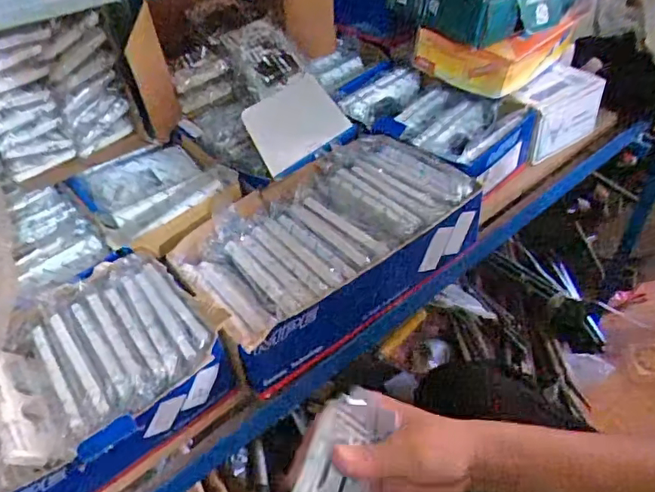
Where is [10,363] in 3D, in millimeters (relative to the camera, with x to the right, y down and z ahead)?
(-268, 99, 458)

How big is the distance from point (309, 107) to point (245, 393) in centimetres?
33.7

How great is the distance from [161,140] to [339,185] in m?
0.235

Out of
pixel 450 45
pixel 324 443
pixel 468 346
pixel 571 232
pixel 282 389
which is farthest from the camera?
pixel 571 232

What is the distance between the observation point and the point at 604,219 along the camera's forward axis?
1.300 m

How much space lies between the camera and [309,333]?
0.476 meters

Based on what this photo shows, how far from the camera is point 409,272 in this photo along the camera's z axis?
529mm

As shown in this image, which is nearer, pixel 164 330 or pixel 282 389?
pixel 164 330

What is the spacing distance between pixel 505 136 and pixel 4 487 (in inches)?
22.72

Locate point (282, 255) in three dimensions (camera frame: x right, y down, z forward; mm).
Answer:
(-43, 9, 524)

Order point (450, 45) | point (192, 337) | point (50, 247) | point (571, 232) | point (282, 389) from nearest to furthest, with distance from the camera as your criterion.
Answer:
point (192, 337), point (282, 389), point (50, 247), point (450, 45), point (571, 232)

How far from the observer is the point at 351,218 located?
54.8 cm

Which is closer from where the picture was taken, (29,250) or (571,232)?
(29,250)

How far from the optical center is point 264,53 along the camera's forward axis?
2.142 feet

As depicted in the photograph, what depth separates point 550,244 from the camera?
1.307 m

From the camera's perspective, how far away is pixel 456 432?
40.1cm

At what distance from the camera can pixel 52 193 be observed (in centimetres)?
59.7

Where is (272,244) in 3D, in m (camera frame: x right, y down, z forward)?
(-0.055, -0.002, 0.538)

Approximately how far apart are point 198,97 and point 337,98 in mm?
171

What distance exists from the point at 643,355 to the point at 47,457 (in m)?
1.349

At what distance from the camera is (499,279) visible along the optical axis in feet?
3.797

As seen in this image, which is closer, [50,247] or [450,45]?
[50,247]

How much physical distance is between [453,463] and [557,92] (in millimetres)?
492
